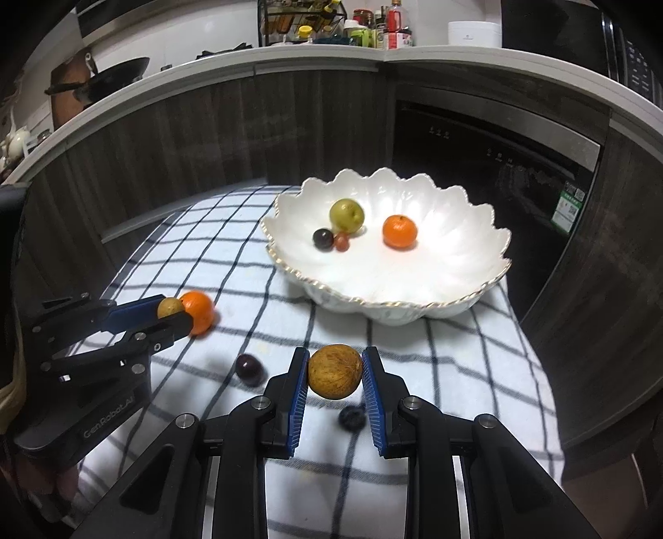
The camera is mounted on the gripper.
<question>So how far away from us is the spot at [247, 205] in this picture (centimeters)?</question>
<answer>44.4 cm.</answer>
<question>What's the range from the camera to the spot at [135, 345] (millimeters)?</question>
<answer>98 mm.</answer>
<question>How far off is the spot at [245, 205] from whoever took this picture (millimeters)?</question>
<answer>444 mm.</answer>
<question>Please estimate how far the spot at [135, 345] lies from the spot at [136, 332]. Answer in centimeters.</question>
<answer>1.4 cm.</answer>
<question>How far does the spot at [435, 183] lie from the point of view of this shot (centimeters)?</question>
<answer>60.8 cm.</answer>
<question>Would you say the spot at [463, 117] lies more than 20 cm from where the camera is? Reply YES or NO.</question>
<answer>YES.</answer>
